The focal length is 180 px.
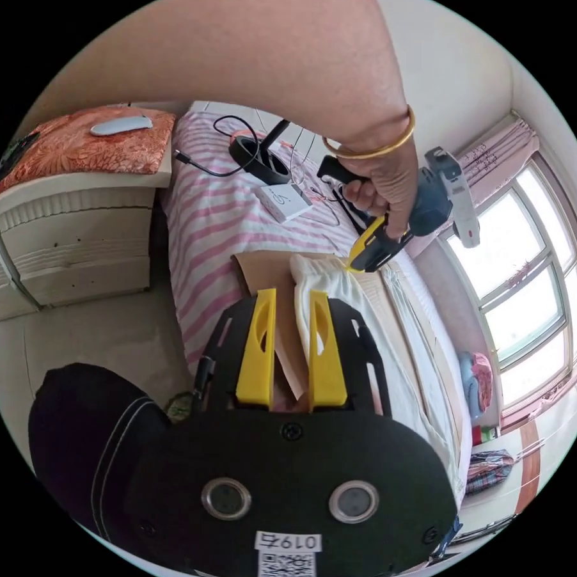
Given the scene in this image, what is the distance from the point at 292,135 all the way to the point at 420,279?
227.9cm

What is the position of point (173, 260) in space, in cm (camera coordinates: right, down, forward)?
(-31.6, -8.0, 43.6)

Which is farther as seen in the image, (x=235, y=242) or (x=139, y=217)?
(x=139, y=217)

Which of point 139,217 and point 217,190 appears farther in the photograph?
point 139,217

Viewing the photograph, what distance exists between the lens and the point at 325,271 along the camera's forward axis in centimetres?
36.1

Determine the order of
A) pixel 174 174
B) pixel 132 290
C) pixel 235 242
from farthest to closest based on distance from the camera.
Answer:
pixel 132 290 > pixel 174 174 > pixel 235 242

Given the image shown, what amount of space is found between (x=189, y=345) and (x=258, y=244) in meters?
0.271

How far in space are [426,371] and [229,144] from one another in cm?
120.9

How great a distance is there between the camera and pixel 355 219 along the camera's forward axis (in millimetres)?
973

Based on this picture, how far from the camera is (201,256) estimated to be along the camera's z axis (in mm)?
315

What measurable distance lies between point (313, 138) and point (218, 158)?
0.784 m

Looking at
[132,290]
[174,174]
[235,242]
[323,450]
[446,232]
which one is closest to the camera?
[323,450]

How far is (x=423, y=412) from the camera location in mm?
432

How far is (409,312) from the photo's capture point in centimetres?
82.2

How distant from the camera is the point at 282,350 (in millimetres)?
247

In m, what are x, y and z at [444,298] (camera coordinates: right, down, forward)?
(2.394, 0.135, 2.158)

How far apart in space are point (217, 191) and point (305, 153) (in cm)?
88.8

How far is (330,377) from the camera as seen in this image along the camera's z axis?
0.214 ft

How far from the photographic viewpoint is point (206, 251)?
318mm

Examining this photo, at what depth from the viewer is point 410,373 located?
0.516m

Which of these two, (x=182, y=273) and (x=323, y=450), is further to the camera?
(x=182, y=273)

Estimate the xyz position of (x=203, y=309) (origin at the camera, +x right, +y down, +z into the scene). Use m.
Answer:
(-0.152, 0.036, 0.301)

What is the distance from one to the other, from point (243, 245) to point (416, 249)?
2796 millimetres
